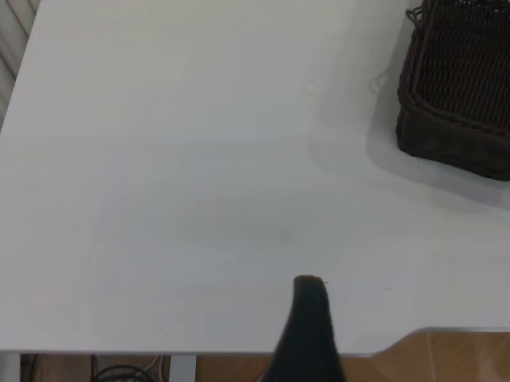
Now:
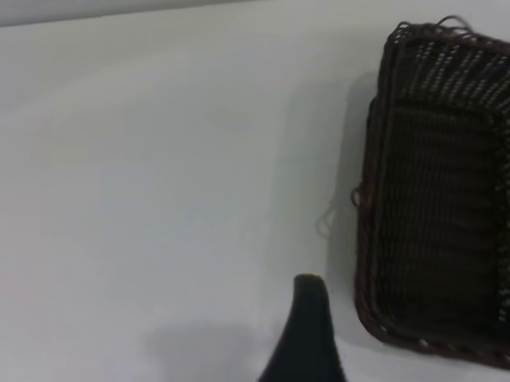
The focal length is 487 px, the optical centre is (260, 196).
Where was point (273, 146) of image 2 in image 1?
[339, 24]
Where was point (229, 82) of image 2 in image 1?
out of view
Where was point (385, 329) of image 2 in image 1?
[422, 115]
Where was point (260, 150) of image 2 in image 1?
[328, 26]
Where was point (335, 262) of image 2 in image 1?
[381, 113]
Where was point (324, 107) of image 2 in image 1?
[388, 2]
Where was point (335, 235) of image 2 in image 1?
[385, 94]
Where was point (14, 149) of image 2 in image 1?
out of view
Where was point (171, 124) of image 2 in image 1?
out of view
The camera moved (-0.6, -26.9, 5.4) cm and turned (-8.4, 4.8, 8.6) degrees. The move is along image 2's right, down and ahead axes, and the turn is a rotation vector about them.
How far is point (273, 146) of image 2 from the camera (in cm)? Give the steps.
Same point in image 1: (339, 24)
Lens distortion: small
Corrected for the turn = (339, 24) rotated by (8.4, -4.8, -8.6) degrees = (268, -67)
Parallax in y = -67 - 146 = -213 px
Pixels from centre = -67 - 196 = -263 px
Depth = (focal length · move down - pixels from centre · move ahead) / parallax = (487 · (-26.9) - (-263) · 5.4) / (-213) = (-13100.3 - (-1420.2)) / (-213) = -11680.1 / (-213) = 54.8 cm
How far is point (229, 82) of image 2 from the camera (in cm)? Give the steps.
Same point in image 1: out of view, so can't triangulate
Estimated depth ≈ 57.5 cm
